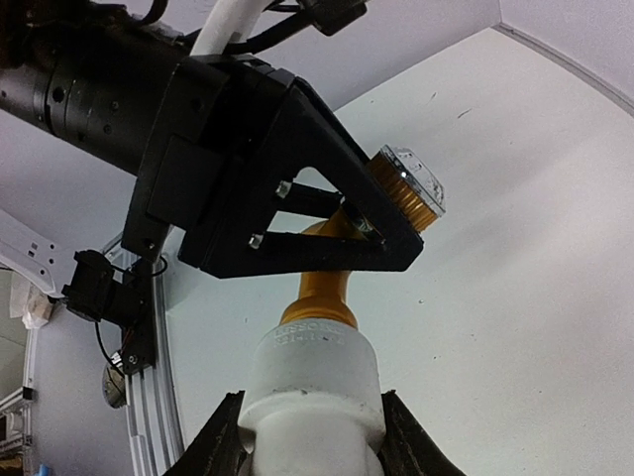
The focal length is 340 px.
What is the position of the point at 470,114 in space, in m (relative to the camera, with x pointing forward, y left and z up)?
(0.399, -0.212, 0.164)

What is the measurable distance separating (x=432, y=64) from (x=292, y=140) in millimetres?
506

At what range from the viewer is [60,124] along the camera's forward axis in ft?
0.335

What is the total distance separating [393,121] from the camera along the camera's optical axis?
1.494ft

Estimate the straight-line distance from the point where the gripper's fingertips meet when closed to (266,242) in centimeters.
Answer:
5.9

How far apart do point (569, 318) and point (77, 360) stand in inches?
30.06

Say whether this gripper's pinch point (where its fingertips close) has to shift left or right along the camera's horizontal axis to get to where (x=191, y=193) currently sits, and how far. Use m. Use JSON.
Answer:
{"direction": "left", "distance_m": 0.036}

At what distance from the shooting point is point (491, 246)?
1.019 ft

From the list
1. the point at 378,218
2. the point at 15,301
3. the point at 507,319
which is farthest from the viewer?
the point at 15,301

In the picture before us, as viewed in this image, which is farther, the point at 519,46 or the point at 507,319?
the point at 519,46

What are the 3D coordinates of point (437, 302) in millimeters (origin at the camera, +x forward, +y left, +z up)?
(312, -123, -62)

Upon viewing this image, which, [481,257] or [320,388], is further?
[481,257]

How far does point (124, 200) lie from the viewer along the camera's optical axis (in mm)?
558

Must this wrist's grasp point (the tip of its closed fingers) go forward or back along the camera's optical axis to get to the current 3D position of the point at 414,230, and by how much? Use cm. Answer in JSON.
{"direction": "forward", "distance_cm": 3.3}

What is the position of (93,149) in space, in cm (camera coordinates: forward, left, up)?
(11.0, 8.3, 3.4)

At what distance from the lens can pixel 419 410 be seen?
10.63 inches

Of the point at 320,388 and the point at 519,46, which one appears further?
the point at 519,46

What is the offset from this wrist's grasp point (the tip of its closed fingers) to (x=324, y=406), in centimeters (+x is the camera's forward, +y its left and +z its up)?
(-2.6, -0.1, 1.5)

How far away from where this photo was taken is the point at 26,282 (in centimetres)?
64.9

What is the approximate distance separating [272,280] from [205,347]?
0.128 meters

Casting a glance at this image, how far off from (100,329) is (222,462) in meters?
0.605

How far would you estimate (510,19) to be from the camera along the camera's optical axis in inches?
17.82

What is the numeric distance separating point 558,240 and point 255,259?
30.9 cm

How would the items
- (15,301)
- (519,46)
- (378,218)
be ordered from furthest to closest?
(15,301), (519,46), (378,218)

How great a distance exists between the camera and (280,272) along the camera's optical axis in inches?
4.86

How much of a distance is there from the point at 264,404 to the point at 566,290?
1.010 ft

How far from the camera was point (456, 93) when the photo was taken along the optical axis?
0.428 m
